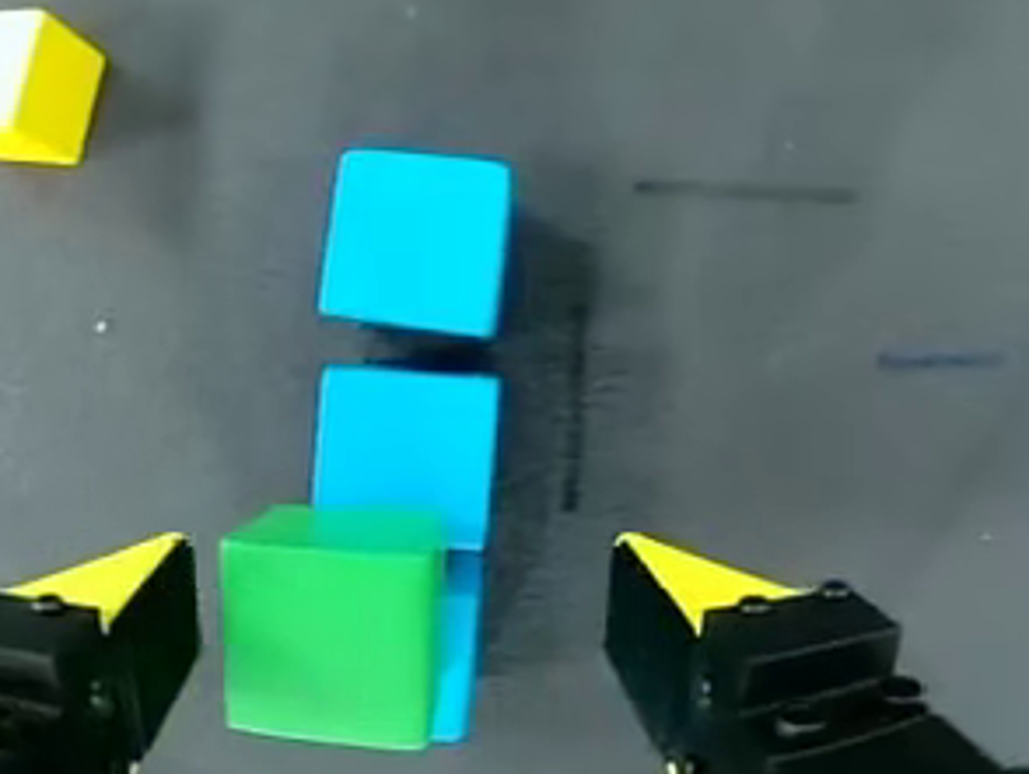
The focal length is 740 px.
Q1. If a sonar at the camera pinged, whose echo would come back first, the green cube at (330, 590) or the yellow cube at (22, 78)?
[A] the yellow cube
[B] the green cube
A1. [B]

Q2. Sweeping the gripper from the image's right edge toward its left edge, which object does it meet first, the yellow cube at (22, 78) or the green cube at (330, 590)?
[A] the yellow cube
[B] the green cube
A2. [B]

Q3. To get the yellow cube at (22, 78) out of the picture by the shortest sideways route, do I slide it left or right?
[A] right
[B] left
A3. [B]

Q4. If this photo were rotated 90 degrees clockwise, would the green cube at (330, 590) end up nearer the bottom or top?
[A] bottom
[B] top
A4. [B]

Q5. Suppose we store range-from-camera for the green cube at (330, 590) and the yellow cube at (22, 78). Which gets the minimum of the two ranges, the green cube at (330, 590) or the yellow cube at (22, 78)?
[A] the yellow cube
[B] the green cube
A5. [B]

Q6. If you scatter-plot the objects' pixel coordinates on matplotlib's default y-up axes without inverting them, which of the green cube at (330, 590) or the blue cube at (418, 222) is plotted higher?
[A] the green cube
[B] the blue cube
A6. [A]

